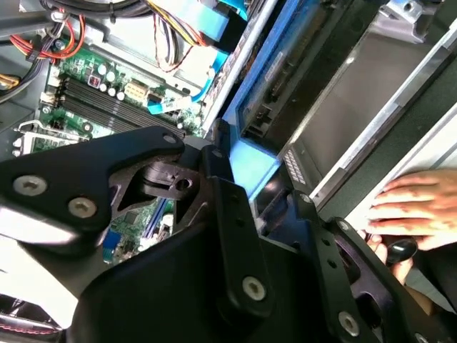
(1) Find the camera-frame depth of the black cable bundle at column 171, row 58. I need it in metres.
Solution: 0.268 metres
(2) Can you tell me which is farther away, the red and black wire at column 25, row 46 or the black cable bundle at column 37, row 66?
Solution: The black cable bundle
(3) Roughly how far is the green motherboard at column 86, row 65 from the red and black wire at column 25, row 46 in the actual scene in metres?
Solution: 0.053 metres
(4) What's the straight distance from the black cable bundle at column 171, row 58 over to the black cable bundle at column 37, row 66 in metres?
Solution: 0.129 metres
